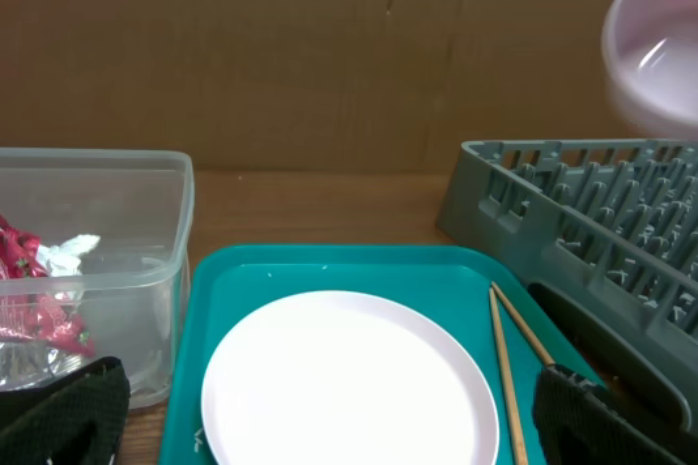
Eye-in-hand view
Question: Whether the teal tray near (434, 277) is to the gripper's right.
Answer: yes

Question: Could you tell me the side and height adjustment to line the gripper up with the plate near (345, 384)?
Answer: 0.3 inches right and 6.0 inches down

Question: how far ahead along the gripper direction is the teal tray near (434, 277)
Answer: roughly 11.4 inches

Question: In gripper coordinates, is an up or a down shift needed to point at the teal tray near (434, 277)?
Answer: down

